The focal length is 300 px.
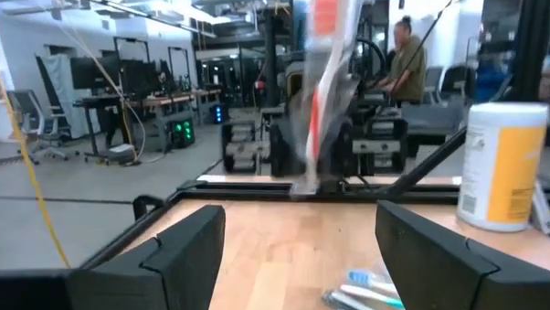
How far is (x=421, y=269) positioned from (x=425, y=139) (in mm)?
1096

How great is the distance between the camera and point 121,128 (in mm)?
4351

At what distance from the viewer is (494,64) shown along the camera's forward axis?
15.797 feet

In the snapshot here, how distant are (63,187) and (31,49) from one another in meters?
3.057

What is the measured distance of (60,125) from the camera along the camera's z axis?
4.693 metres

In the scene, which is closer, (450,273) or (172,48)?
(450,273)

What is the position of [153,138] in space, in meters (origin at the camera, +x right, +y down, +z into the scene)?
(-1.928, -0.260, 4.684)

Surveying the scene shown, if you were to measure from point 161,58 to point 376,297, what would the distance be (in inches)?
232.17

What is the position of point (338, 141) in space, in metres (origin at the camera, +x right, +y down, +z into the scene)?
(0.059, -0.013, 0.277)

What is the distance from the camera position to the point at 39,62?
15.782 ft

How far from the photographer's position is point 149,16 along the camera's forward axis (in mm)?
5358

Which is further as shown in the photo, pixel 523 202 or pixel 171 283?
pixel 523 202

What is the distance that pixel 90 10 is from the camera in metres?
5.084

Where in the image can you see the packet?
(324, 82)

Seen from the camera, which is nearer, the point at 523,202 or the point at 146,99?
the point at 523,202

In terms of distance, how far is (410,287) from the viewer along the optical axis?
3.30 inches

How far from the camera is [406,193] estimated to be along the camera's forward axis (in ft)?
2.096

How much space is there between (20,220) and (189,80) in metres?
3.746
